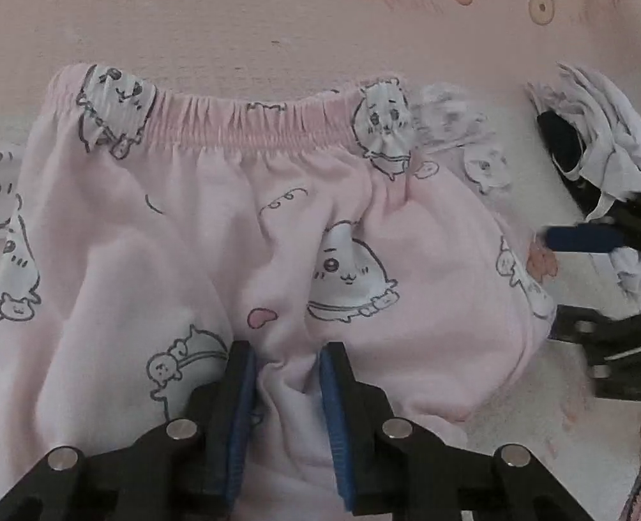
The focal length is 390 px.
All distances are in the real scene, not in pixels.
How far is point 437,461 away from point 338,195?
0.110m

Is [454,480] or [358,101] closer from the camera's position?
[454,480]

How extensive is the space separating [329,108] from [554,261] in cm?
22.6

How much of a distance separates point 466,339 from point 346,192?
0.075m

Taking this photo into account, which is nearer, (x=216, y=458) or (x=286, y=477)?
(x=216, y=458)

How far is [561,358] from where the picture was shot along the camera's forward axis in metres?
0.234

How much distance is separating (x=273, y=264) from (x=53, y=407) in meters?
0.088

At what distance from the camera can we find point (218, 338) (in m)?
0.121

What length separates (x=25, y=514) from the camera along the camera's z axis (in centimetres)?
5.1

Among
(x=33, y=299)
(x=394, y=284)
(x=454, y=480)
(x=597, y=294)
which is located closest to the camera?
(x=454, y=480)

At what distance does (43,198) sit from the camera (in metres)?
0.106

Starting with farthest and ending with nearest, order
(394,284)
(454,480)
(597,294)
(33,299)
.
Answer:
(597,294) → (394,284) → (33,299) → (454,480)

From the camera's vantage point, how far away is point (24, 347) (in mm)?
90

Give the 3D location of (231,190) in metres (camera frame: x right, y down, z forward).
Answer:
(-0.033, -0.026, 0.142)

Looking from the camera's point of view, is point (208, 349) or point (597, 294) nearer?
point (208, 349)

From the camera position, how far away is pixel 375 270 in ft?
0.492

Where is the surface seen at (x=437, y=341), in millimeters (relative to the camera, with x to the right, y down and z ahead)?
(43, 30, 139)

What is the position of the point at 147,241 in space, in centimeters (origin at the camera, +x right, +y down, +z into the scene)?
(-5.4, -0.6, 11.5)

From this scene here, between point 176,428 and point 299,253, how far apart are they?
0.077 metres

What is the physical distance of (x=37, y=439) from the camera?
0.081 metres

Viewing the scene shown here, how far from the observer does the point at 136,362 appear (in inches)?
3.97

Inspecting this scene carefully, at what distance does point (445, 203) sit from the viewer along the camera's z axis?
6.31 inches

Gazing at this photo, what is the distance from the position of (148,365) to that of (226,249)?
4.9 cm
